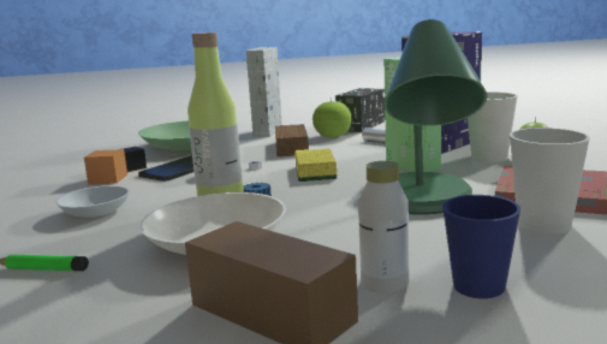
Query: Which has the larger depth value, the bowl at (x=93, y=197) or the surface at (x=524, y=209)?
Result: bowl at (x=93, y=197)
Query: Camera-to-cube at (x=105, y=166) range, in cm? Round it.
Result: 91
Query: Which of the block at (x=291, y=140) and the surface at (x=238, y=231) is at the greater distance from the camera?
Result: block at (x=291, y=140)
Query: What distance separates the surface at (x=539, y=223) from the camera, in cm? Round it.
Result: 60
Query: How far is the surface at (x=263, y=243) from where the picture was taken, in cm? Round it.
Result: 49
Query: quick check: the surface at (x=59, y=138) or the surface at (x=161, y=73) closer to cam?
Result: surface at (x=59, y=138)
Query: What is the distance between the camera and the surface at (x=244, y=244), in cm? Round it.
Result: 49
